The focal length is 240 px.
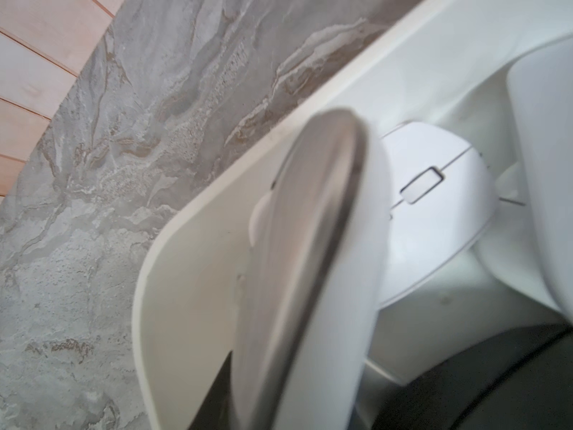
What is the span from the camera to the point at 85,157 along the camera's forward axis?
0.227 m

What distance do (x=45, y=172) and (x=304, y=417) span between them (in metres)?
0.344

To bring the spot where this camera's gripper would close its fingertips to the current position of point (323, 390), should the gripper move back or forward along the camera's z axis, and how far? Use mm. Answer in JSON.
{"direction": "back", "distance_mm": 32}

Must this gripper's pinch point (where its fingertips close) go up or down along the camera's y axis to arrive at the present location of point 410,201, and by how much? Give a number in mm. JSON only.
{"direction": "up", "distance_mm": 57}

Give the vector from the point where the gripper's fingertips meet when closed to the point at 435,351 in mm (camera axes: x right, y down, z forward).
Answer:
(73, 7, 19)

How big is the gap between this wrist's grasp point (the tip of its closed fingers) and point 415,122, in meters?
0.105

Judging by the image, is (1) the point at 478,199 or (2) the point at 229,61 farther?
(2) the point at 229,61

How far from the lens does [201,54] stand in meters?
0.182

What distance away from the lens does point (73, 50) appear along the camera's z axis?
24.7 centimetres

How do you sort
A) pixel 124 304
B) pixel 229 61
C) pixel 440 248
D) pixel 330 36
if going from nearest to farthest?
pixel 440 248 → pixel 330 36 → pixel 229 61 → pixel 124 304

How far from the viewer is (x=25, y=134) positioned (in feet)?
0.896

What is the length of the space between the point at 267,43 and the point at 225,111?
50mm

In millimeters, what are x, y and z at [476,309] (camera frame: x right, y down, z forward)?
(83, 39, 109)

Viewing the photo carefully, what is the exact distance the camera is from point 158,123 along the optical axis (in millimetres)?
194

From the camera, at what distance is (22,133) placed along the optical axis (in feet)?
0.889

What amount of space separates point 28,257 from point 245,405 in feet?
1.110

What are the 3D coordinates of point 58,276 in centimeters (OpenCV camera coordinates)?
(-23.2, 5.8, 23.1)

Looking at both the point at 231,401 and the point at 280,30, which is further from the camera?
the point at 280,30

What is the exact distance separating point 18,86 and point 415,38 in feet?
1.217

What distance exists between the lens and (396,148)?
101 mm

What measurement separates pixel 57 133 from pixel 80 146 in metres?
0.048

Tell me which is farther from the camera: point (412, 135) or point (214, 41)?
point (214, 41)

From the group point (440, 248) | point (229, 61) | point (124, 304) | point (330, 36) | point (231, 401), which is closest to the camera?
point (231, 401)

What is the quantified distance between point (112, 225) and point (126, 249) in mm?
28

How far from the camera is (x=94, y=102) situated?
0.227m

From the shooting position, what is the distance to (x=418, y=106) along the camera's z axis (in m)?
0.103

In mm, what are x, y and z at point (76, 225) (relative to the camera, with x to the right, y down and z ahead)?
(-206, 9, 225)
